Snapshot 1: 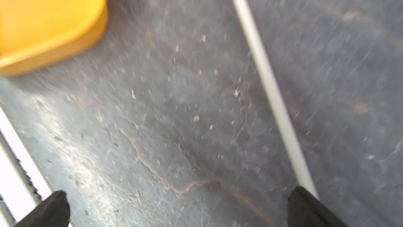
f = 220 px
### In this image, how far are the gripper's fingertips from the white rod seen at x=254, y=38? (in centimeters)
~20.6cm

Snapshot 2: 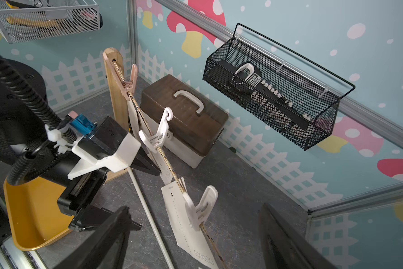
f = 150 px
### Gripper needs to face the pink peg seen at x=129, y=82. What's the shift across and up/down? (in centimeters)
9.6cm left, then 4.7cm up

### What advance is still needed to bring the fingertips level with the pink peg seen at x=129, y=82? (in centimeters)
~17.4cm

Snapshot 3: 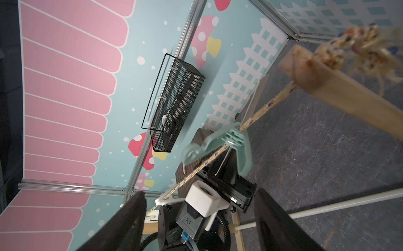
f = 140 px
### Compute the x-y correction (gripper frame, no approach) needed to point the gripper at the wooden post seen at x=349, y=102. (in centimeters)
7.6cm right, then 6.4cm up

